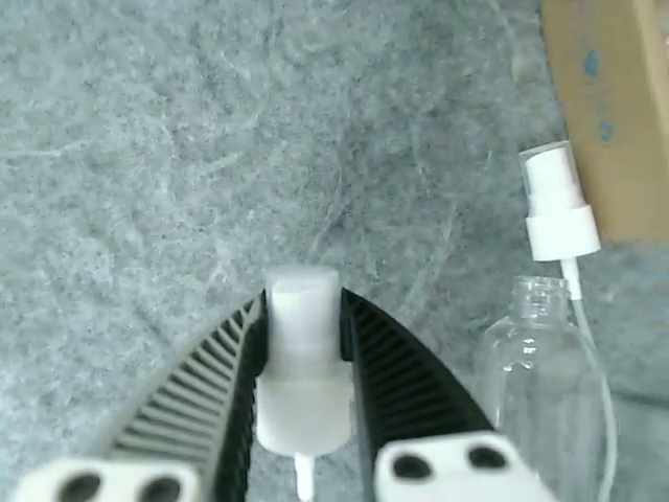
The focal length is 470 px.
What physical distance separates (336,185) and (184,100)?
68 millimetres

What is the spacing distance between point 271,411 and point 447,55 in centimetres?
14.7

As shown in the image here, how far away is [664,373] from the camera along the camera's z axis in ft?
0.616

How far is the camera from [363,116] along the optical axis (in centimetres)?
18.5

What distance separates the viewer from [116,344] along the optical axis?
7.29 inches

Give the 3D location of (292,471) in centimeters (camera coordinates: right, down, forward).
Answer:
(-1.6, 8.6, 18.6)

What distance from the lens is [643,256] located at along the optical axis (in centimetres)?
18.7

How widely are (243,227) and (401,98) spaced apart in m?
0.080

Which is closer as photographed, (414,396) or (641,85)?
(414,396)

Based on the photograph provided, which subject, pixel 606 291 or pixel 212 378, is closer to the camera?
pixel 212 378

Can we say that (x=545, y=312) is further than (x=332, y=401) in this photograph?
Yes

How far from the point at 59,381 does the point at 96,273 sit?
44mm

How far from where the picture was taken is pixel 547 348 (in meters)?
0.186

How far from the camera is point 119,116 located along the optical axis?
185 mm

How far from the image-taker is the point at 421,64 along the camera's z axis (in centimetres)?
18.6

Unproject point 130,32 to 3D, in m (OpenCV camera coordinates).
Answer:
(-0.079, -0.086, 0.185)

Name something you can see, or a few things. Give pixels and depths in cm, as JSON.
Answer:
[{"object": "box", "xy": [612, 104], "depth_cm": 15.0}]

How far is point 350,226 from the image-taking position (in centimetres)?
18.6
